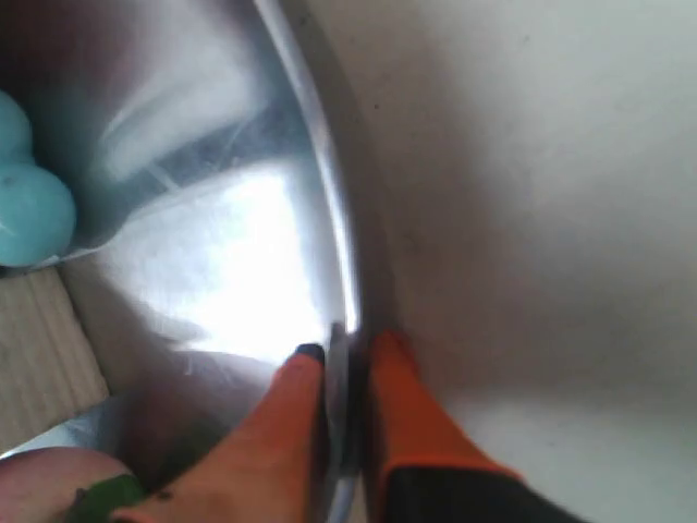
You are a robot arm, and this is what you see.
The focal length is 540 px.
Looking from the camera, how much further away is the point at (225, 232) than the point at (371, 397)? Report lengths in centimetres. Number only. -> 3.1
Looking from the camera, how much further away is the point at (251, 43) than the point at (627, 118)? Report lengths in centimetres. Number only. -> 2.8
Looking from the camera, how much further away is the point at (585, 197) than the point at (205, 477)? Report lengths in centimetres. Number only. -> 2.6
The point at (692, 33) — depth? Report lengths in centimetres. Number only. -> 8.1
